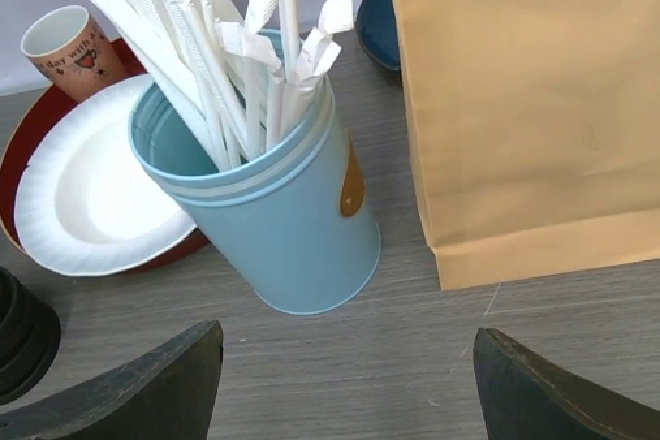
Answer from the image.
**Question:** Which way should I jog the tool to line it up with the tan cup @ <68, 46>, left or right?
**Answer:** Left

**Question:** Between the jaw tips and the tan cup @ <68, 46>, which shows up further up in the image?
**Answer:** The tan cup @ <68, 46>

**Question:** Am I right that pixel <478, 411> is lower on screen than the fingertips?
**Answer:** Yes

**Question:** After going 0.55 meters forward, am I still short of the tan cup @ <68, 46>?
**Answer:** No

